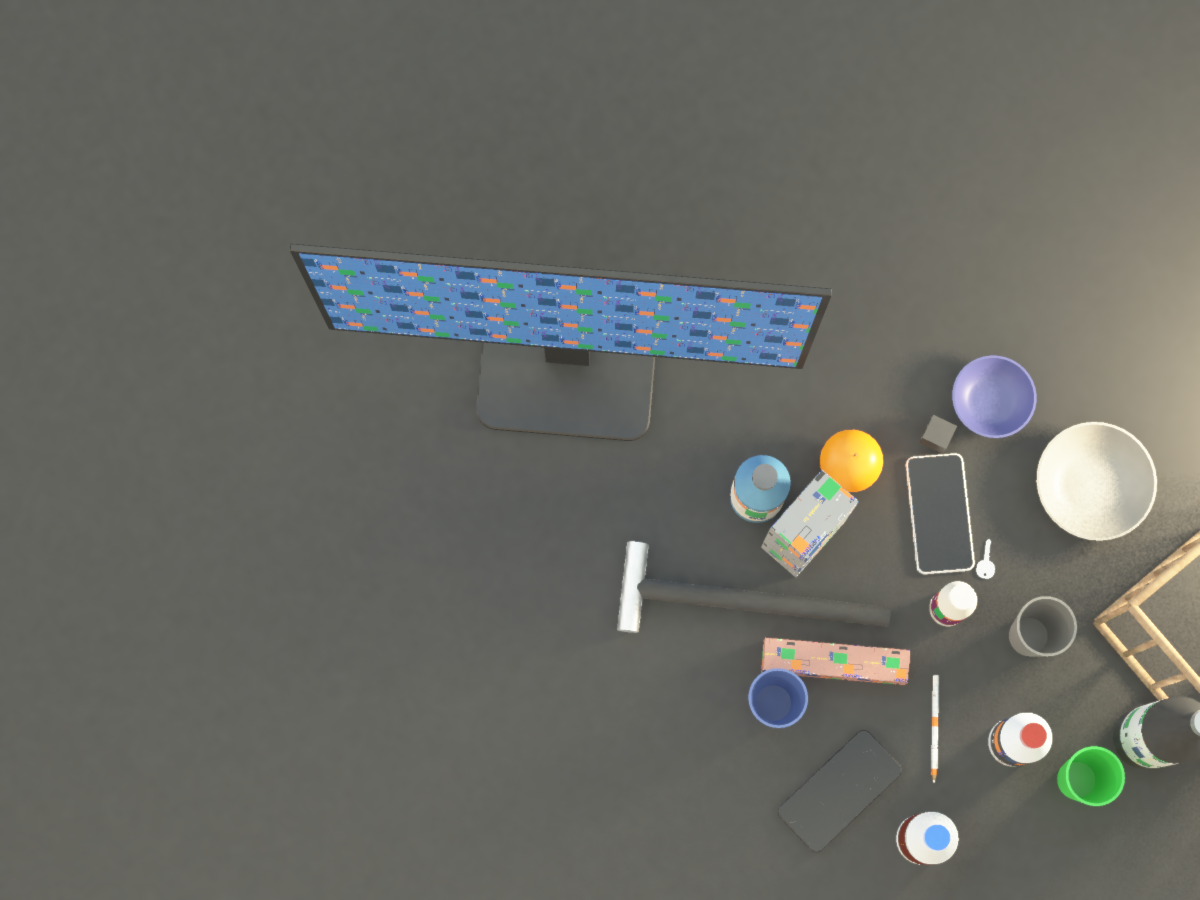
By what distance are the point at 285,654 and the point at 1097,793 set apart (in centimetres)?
100.8

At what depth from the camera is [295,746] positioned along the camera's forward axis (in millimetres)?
2805

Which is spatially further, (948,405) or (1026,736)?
(948,405)

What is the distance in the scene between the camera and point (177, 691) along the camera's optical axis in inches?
110.92

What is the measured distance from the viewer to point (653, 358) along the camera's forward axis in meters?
2.884

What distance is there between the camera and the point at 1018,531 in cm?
285.4

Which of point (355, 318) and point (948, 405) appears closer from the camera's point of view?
point (355, 318)

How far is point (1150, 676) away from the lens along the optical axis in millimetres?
2820

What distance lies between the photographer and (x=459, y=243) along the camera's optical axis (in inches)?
115.05

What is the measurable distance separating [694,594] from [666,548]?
0.074 metres

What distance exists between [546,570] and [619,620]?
11.3cm

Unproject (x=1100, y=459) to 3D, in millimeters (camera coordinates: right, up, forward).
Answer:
(630, -12, 2866)

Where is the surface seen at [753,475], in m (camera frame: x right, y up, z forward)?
(0.183, -0.030, 2.718)

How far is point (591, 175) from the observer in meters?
2.939

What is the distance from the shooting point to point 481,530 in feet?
9.364

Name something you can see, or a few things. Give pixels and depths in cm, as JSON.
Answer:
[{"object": "phone", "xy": [939, 514], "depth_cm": 284.9}, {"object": "bottle", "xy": [953, 604], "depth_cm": 271.6}]

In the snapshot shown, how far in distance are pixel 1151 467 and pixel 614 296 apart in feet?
2.549
